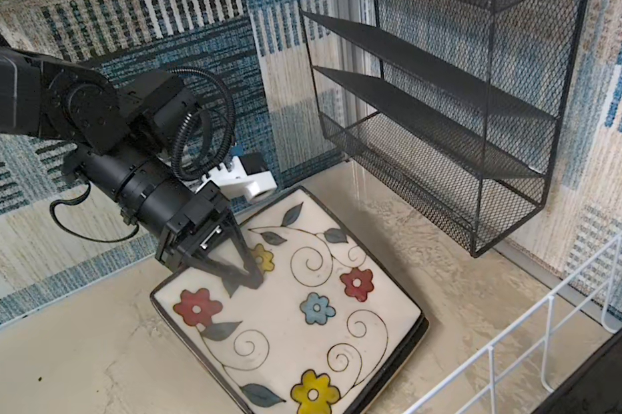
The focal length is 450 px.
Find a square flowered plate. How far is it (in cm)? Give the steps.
Position in the image: (305, 344)
Edges: (222, 386), (368, 253)
Span in the image = √((368 - 222)² + (386 - 253)²) = 197 px
Real span ≈ 21.7 cm
Distance = focal length × real span / span in the image = 450 × 21.7 / 197 = 49.6 cm
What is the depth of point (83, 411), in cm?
49.9
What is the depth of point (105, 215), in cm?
67.1
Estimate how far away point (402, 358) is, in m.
0.51
